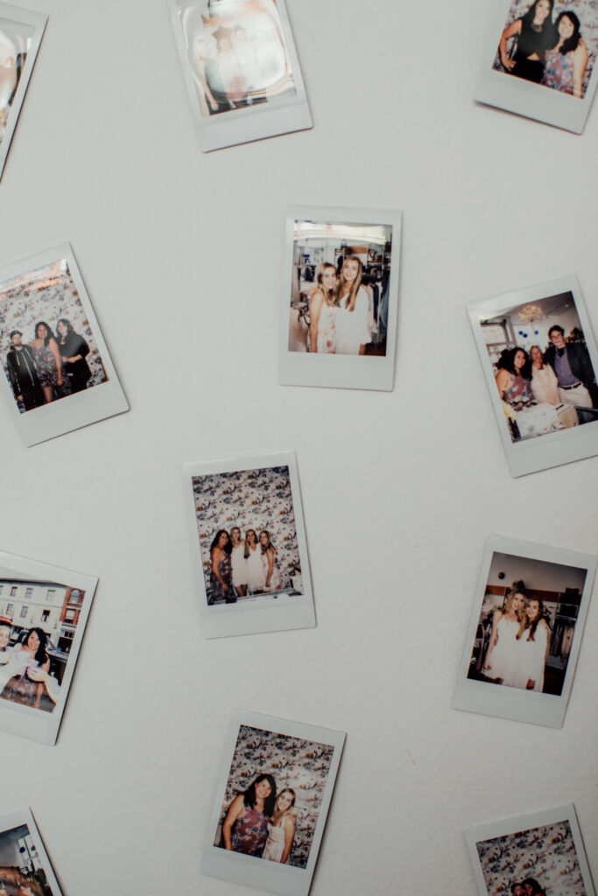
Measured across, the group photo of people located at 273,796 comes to 46 mm.
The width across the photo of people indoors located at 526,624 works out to 46 mm.
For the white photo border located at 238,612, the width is 55 mm.
